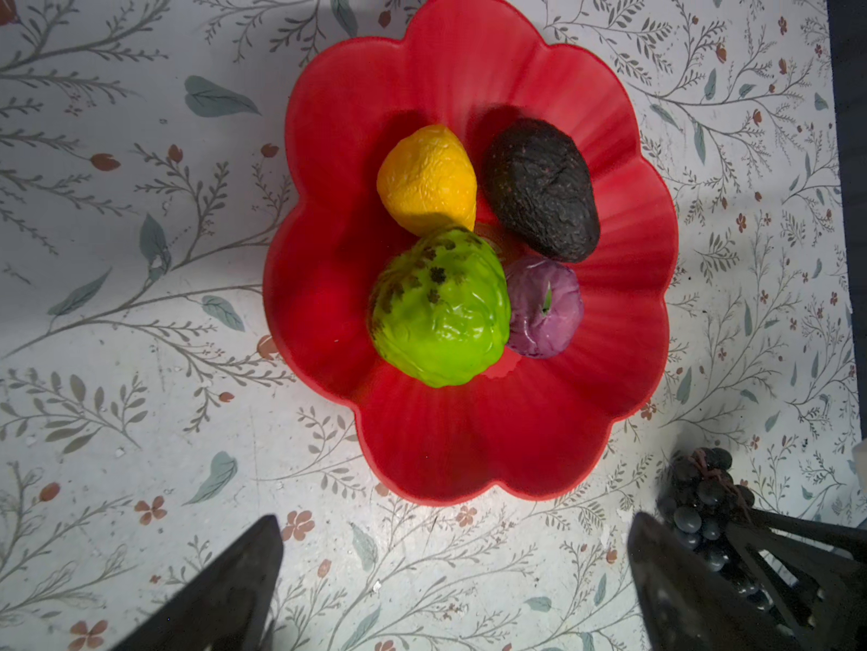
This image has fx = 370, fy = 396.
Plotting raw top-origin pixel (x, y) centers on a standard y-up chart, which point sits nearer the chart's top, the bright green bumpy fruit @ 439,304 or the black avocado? the bright green bumpy fruit
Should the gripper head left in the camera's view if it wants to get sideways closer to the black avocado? no
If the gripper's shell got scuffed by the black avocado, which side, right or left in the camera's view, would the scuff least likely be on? left
